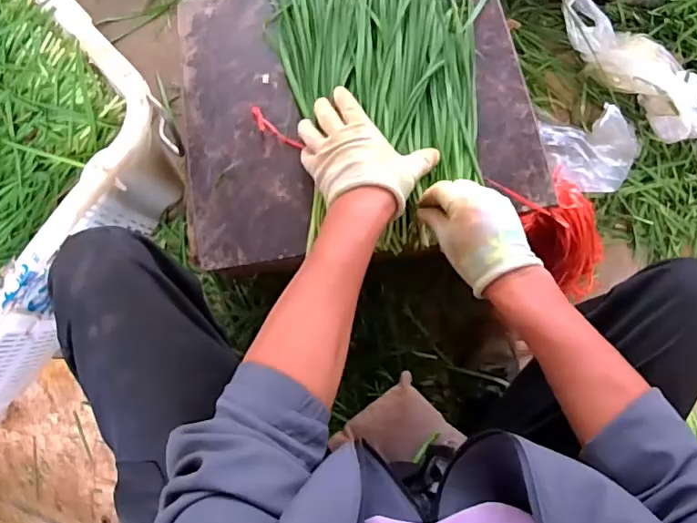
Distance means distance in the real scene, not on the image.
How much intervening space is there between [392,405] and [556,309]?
0.27 m

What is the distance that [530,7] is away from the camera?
3.082 feet

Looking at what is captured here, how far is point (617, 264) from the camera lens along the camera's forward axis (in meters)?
0.91

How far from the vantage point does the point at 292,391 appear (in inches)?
16.63

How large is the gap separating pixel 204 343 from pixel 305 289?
0.12 metres

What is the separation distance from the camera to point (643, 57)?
843 millimetres

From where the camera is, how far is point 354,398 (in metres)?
0.86

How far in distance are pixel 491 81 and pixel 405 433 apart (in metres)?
0.46

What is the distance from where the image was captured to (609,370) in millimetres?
434

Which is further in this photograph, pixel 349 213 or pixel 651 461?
pixel 349 213

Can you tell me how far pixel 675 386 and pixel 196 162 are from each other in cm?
59.1

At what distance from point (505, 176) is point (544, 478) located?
1.354ft

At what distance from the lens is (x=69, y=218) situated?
557 mm

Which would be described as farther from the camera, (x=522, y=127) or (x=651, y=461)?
(x=522, y=127)

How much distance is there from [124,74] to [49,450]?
703 mm

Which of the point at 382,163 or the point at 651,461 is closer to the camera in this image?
the point at 651,461

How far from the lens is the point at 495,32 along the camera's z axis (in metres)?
0.69

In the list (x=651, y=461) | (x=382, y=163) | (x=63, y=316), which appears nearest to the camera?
(x=651, y=461)

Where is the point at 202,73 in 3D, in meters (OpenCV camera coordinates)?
(-0.191, -0.232, 0.670)

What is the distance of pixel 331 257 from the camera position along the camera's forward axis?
1.582 ft

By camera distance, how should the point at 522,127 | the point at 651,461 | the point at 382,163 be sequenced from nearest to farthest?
the point at 651,461 < the point at 382,163 < the point at 522,127

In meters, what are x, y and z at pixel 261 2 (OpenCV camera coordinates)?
(-0.123, -0.337, 0.678)

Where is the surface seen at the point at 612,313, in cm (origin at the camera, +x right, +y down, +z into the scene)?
(26.0, 5.9, 51.4)
